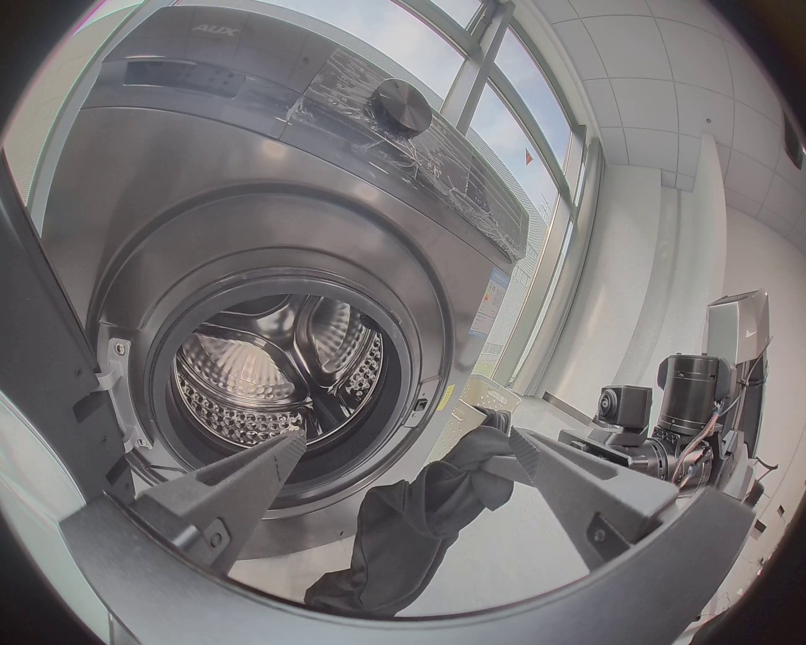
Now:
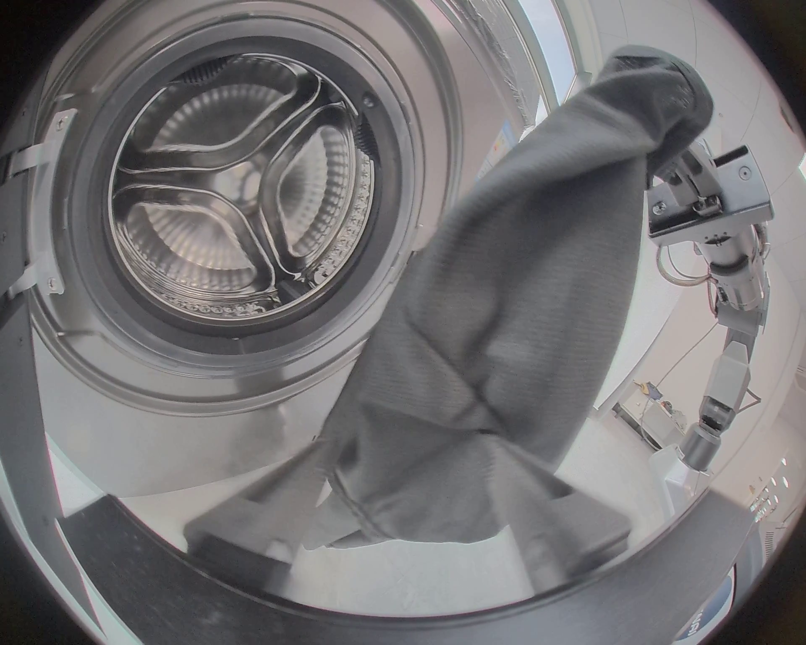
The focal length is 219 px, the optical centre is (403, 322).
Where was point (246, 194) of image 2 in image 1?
[283, 325]
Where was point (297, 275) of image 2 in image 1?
[329, 388]
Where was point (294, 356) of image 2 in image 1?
[324, 481]
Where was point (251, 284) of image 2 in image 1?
[291, 395]
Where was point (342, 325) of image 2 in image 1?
[362, 458]
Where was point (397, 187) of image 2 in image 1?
[398, 362]
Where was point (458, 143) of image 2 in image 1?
[449, 312]
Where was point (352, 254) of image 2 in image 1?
[370, 398]
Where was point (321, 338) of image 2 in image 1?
[345, 469]
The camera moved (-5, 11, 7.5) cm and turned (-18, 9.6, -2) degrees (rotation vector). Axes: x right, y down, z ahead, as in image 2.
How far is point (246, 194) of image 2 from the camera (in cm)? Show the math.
Match in image 1: (283, 325)
Lens distortion: too large to triangulate
Estimated depth: about 31.3 cm
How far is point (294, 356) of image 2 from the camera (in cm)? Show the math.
Match in image 1: (324, 481)
Lens distortion: too large to triangulate
Estimated depth: about 25.4 cm
